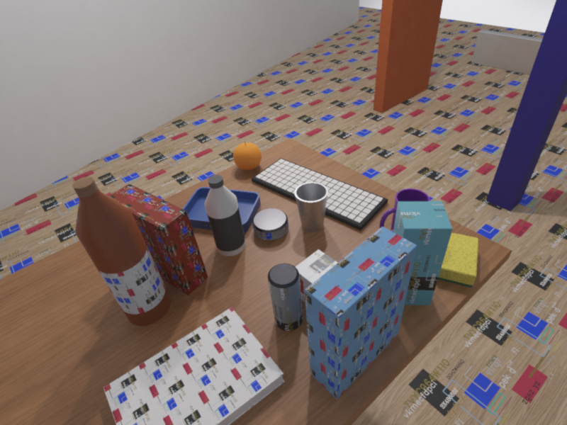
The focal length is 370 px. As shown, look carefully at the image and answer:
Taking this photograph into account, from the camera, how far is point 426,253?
0.609m

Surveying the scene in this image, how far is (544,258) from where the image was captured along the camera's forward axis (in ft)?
5.499

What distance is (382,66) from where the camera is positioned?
2701 millimetres

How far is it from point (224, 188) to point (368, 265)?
373mm

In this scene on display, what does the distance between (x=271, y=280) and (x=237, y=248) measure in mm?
246

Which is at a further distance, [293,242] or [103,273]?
[293,242]

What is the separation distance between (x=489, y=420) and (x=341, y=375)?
3.210 feet

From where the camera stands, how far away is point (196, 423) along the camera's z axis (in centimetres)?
54.4

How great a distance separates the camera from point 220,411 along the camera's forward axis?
554 mm

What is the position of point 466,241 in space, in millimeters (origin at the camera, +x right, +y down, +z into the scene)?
(381, 60, 767)

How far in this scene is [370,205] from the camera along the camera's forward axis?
907 mm

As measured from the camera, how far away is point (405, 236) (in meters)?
0.588

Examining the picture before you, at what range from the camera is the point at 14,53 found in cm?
210.1

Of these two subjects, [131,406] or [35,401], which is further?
[35,401]

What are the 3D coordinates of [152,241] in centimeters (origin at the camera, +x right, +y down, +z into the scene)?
(-24.9, 5.5, 70.0)

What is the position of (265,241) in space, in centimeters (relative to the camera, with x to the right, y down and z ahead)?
(-4.2, 6.9, 86.4)

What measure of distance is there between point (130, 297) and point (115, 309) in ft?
0.406

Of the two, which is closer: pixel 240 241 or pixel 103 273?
pixel 103 273

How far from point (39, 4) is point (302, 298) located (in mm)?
2431

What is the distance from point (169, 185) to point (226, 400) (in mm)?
1974

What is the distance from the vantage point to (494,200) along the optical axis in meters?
1.968

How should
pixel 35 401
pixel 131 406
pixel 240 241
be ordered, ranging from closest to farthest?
pixel 131 406, pixel 35 401, pixel 240 241

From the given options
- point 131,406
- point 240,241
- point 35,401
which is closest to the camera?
point 131,406
